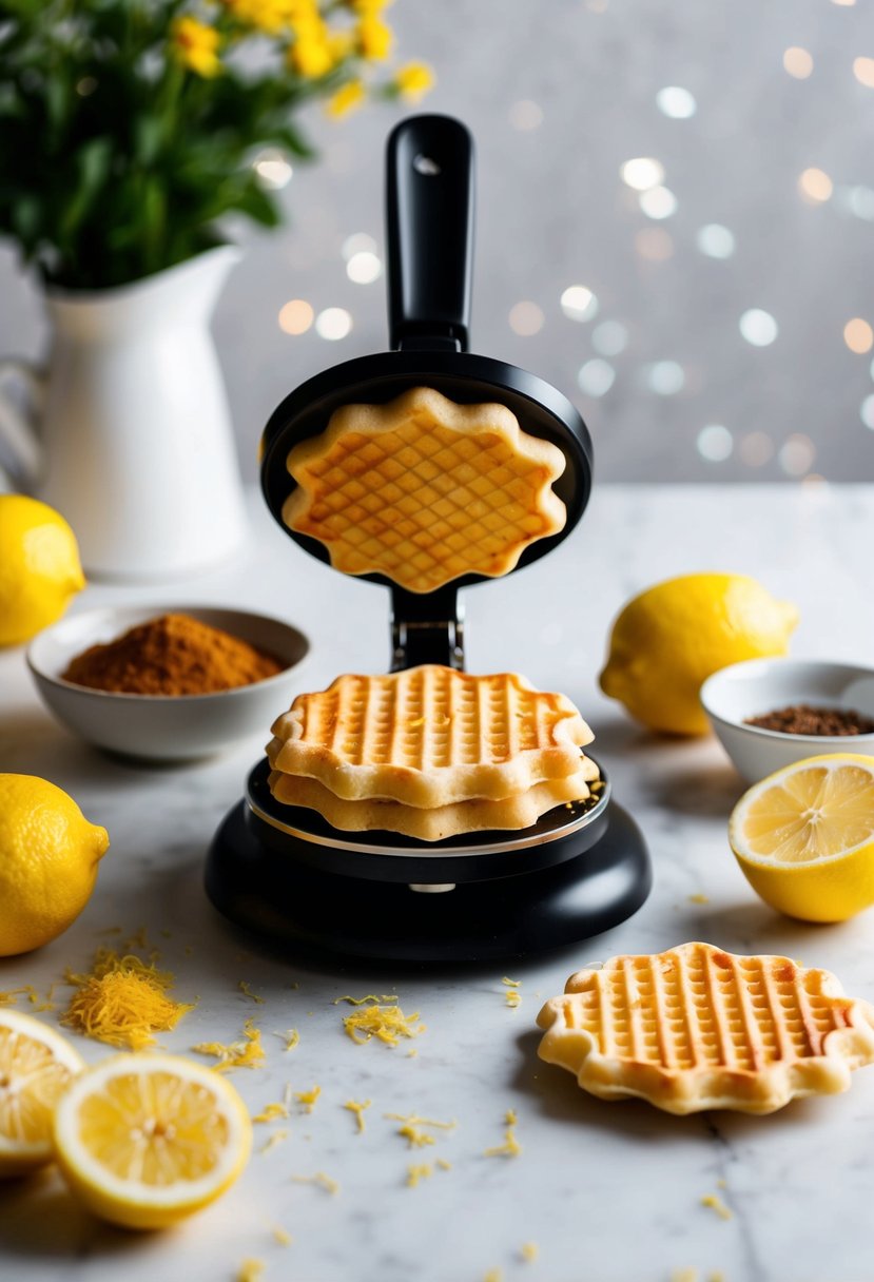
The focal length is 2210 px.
* **the pizzelle cookie @ (431, 736) camera range:** 76cm
* **the white ceramic bowl @ (166, 712) depth estimate:** 87cm
* **the lemon slice @ (152, 1139) depth value:** 62cm
* **the whole yellow lemon @ (688, 644)/the point at (92, 173) farther from lens:** the point at (92, 173)
* **the lemon slice @ (152, 1139) ↔ the point at (423, 1015) distance:** 13cm
* **the grated lemon zest pile @ (122, 1001) distance from viewpoint:** 72cm
* **the point at (429, 535) or the point at (332, 659) farther away:** the point at (332, 659)
* **distance from camera to the point at (423, 1015):** 72cm
